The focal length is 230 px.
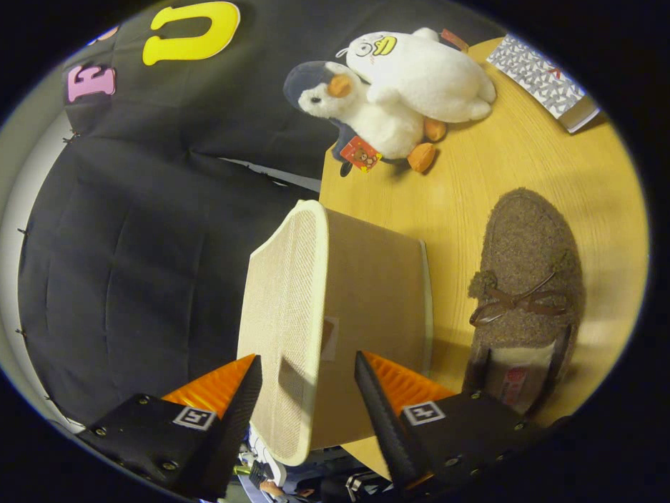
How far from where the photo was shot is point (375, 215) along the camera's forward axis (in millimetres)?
399

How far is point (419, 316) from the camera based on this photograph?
0.756 ft

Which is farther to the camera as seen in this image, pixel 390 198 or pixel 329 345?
pixel 390 198

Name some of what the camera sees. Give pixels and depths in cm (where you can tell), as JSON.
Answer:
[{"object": "wooden table", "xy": [529, 172]}, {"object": "storage box", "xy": [337, 308], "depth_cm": 16.6}]

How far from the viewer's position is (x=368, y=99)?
223 millimetres

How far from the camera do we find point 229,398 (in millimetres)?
74

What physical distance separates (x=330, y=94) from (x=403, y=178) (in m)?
0.187

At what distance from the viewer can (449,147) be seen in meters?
0.265

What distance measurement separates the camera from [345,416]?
0.134 meters

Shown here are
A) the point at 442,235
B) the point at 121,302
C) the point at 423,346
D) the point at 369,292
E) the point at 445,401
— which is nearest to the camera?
the point at 445,401

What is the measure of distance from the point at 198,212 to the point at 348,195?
2.039 ft

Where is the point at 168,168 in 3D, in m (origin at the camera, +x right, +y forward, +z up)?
(-0.668, 0.729, 0.406)

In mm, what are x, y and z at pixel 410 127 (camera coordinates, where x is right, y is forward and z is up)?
(102, 253, 183)

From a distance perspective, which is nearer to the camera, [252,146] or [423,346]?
[423,346]

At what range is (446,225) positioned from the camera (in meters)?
0.262

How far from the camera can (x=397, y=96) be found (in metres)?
0.211

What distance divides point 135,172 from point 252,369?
3.452ft

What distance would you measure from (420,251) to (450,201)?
0.271 ft
